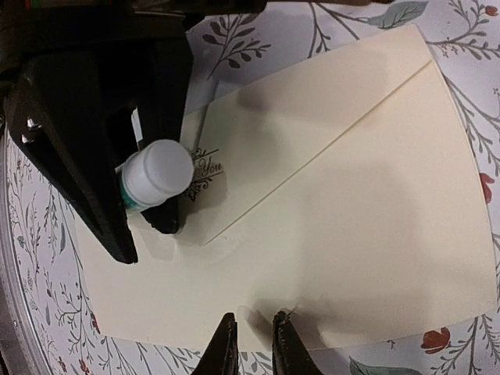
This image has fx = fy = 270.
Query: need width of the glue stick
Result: around 0.7 in
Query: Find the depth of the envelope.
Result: around 3.3 in
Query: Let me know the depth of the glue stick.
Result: around 2.9 in
